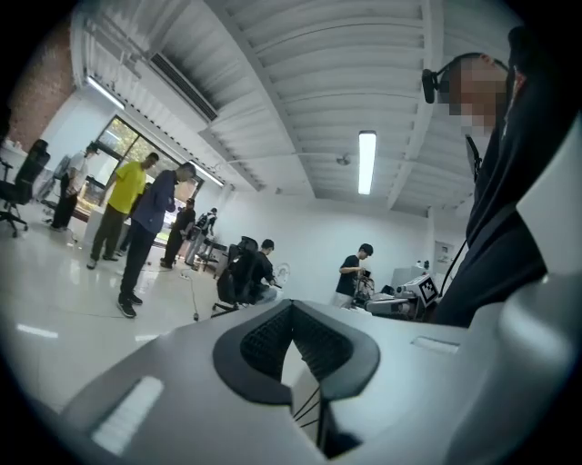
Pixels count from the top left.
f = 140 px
In the real scene, the spot at 344,172 and the strip light at pixel 366,161 are separated by 0.92 m, point to point.
Comparing the spot at 297,155 with the strip light at pixel 366,161, the object at greater depth is the spot at 297,155.
Between the spot at 333,165 and the spot at 351,212, the lens is nearest to the spot at 333,165.
When the spot at 344,172 and the spot at 298,180 are compared by camera distance, the farther is the spot at 298,180.
The distance of the spot at 323,291 from the spot at 297,155 is about 2.48 m.
Relative to the camera, the spot at 323,291 sits at a depth of 2.45 m.
